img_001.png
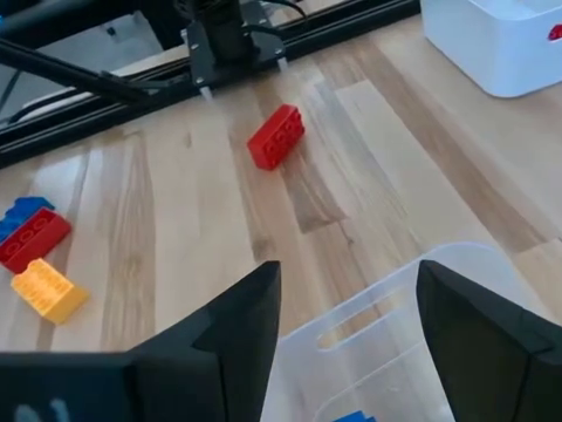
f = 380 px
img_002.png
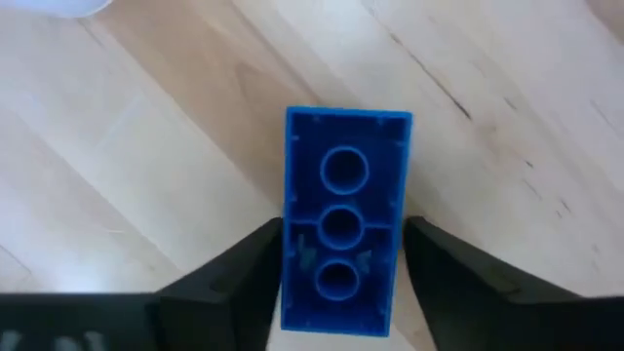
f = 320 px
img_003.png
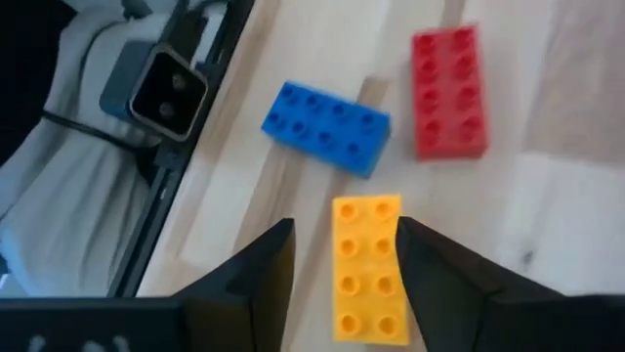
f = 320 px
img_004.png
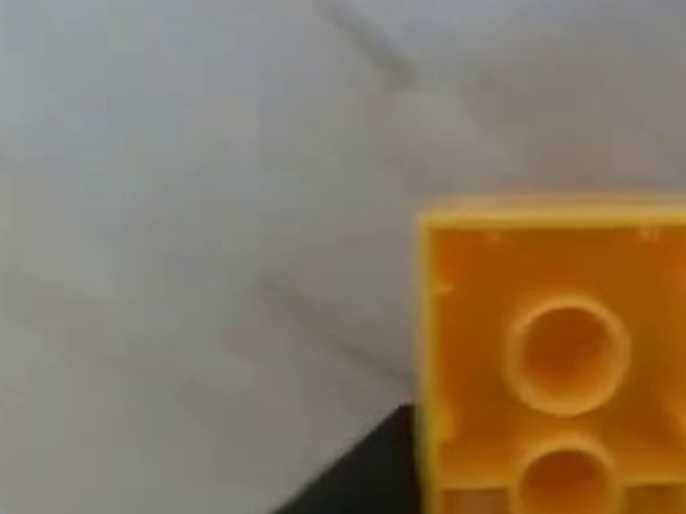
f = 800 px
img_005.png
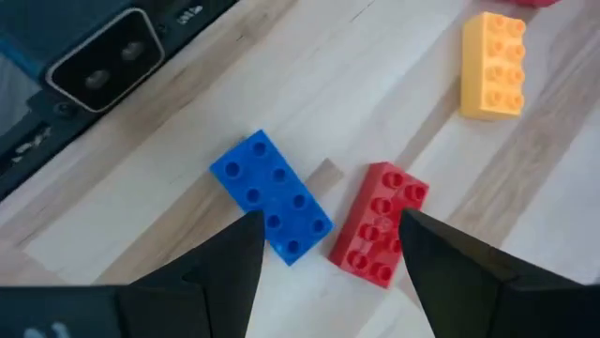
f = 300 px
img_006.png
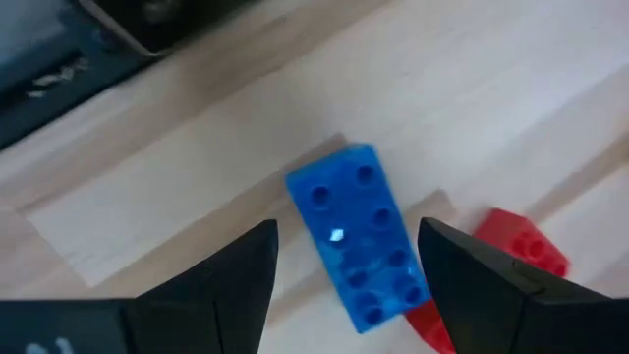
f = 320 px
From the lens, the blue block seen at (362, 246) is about 11 centimeters away.
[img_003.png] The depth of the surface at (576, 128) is 14 centimeters.
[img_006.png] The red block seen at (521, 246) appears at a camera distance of 12 centimeters.
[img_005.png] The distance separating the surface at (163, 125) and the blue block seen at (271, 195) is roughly 7 centimeters.
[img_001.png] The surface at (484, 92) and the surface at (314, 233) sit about 23 centimeters from each other.
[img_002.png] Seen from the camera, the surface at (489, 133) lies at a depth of 10 centimeters.
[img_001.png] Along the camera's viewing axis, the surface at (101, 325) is 32 centimeters out.
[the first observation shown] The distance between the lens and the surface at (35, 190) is 48 centimeters.
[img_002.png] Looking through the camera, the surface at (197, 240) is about 11 centimeters away.
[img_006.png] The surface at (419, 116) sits 13 centimeters from the camera.
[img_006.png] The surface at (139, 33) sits 8 centimeters from the camera.
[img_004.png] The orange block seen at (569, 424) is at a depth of 8 centimeters.
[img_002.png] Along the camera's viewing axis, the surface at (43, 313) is 3 centimeters out.
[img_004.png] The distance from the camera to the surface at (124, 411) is 11 centimeters.
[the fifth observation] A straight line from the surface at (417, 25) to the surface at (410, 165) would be 9 centimeters long.
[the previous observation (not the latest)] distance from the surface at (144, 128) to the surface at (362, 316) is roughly 16 centimeters
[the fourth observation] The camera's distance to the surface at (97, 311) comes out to 11 centimeters.
